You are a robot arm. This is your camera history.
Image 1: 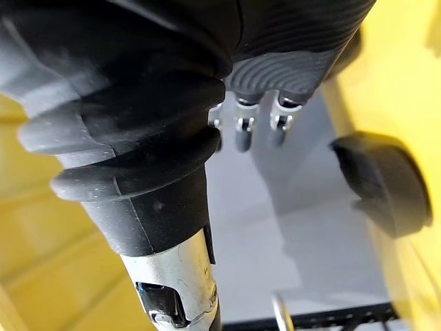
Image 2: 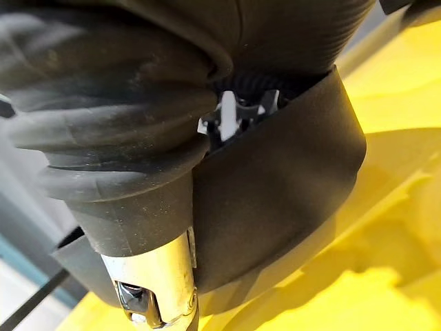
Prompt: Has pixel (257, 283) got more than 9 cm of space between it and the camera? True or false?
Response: true

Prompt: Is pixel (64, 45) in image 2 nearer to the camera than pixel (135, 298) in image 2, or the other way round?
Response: pixel (64, 45) in image 2

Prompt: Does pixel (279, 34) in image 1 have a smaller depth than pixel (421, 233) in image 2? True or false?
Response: true

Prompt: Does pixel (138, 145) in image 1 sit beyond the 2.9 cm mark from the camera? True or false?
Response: true

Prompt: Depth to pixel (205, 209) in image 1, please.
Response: about 8.8 cm

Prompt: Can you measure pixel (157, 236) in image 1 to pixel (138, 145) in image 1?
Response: about 3.7 cm

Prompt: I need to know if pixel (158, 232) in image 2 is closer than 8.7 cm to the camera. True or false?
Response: true

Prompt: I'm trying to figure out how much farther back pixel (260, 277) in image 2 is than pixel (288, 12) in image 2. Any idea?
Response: about 6.7 cm

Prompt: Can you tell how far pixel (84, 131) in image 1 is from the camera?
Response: about 5.2 cm

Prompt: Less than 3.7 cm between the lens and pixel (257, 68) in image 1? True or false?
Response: false

